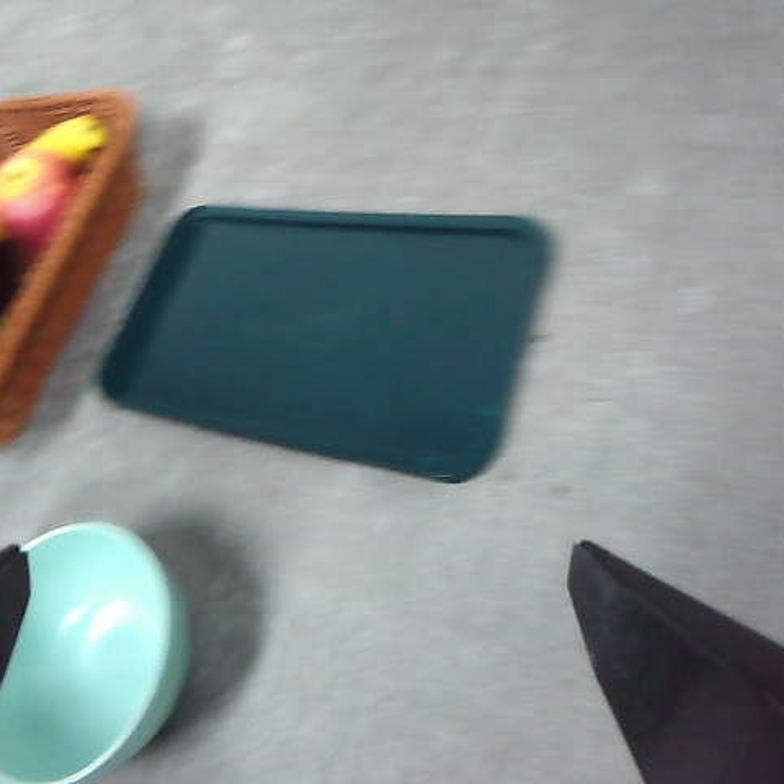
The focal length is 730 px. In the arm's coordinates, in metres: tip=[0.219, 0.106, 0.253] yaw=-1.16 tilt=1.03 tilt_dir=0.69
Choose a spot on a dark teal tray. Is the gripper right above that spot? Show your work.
Dark teal tray: at (345, 335)
Going straight down, the gripper lands at: (539, 762)
Error right in the picture ≈ -0.067 m
Error up in the picture ≈ 0.227 m
Picture right, in the arm's axes = (cos(yaw), sin(yaw)) = (cos(-1.16), sin(-1.16)) = (0.399, -0.917)
Picture up, in the arm's axes = (-sin(yaw), cos(yaw)) = (0.917, 0.399)
Move = error right × picture right + error up × picture up = -0.067 × (0.399, -0.917) + 0.227 × (0.917, 0.399) = (0.181, 0.152) m
Goal = tip + move = (0.219, 0.106) + (0.181, 0.152) = (0.400, 0.258) m
Distance to move = √(0.181² + 0.152²) = 0.236 m
Lined up (within 0.02 m)? 0.236 ≥ 0.02, so no
